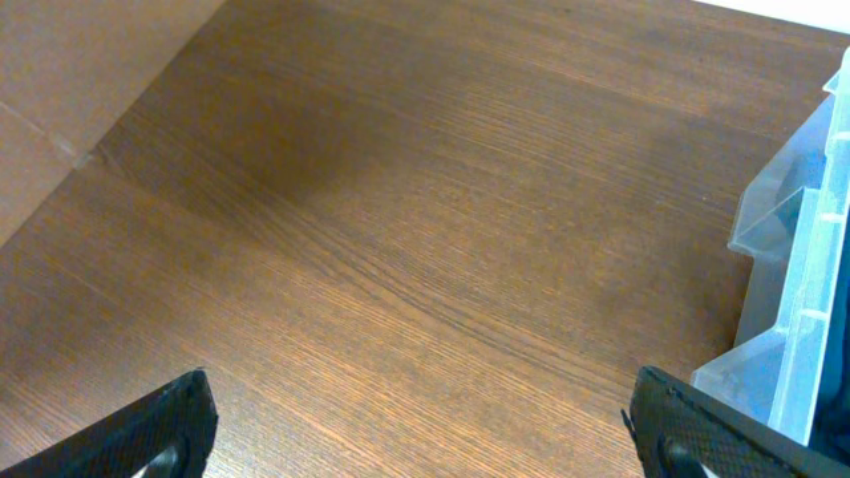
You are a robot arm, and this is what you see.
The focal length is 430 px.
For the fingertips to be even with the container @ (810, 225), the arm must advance 12.0 centimetres.
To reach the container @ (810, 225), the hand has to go right.
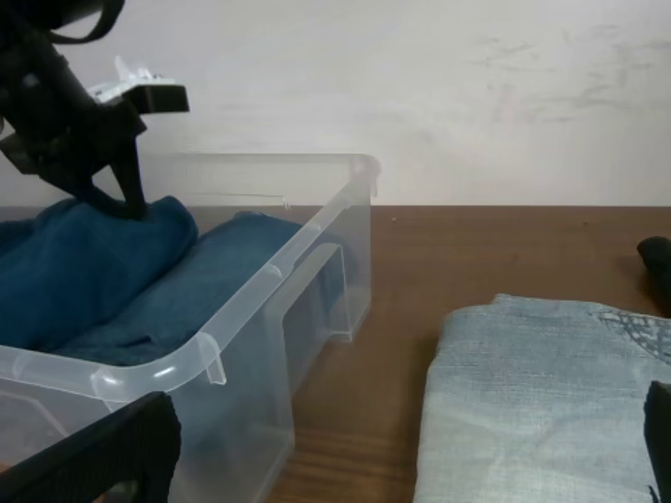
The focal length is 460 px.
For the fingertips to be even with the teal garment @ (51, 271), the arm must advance 23.0 centimetres.
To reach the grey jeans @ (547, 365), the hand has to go right.
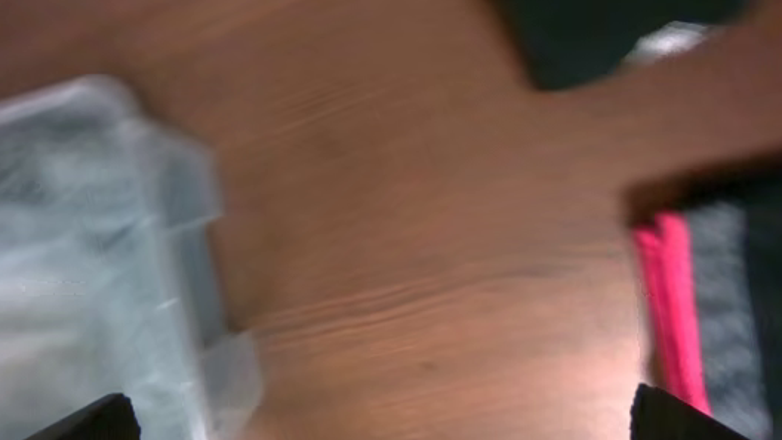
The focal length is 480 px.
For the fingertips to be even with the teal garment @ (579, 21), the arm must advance 30.1 centimetres.
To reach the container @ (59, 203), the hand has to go left.
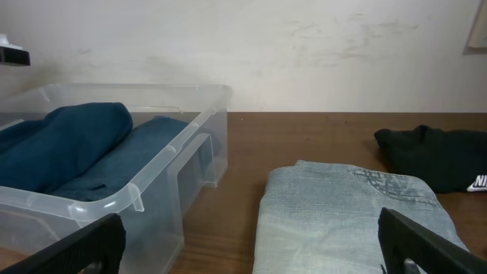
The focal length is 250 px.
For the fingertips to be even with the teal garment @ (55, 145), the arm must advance 23.3 centimetres.
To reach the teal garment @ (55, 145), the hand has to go left.
